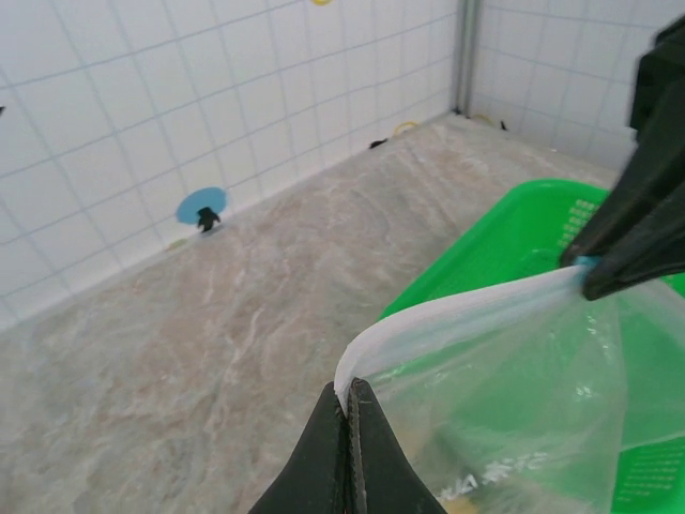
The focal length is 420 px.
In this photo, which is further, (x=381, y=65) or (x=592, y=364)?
(x=381, y=65)

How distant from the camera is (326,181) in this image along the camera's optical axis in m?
0.772

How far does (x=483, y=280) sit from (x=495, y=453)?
0.352 m

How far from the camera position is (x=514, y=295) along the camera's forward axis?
0.131 m

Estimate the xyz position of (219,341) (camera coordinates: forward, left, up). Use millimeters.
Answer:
(526, 152, -103)

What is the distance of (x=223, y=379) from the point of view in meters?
0.484

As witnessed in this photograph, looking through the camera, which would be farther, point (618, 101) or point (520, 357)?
point (618, 101)

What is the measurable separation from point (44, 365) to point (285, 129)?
1.645 ft

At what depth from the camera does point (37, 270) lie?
1.934ft

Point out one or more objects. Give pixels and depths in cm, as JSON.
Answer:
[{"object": "zipper", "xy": [471, 310], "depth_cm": 12.1}]

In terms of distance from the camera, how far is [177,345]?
528 mm

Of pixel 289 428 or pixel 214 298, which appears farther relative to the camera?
pixel 214 298

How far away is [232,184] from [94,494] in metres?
0.481

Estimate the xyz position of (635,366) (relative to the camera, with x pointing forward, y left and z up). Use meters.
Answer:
(0.198, -0.140, -0.051)

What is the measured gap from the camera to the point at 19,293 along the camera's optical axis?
23.19 inches

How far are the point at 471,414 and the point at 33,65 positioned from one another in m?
0.587

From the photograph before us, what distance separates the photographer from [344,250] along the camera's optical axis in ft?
2.064

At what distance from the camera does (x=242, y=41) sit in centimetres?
61.4
